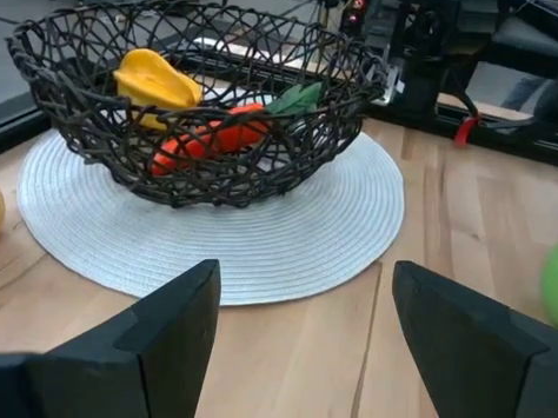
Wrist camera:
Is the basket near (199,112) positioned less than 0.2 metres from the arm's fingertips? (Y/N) Y.
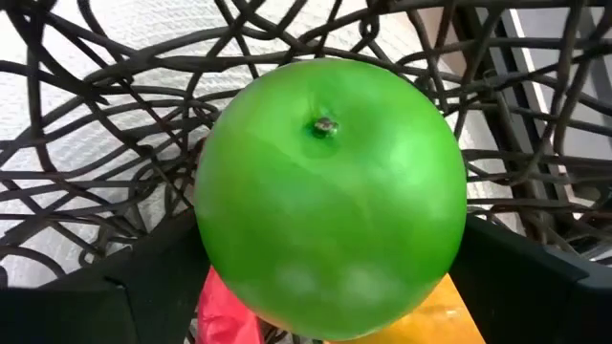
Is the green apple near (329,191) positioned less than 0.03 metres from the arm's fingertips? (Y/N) N.
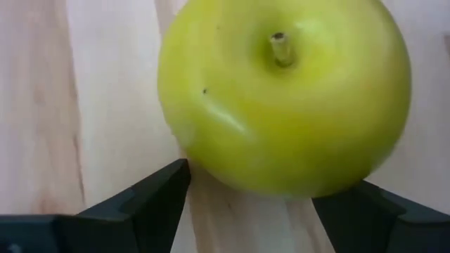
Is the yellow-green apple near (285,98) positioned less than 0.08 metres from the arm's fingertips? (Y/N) Y.
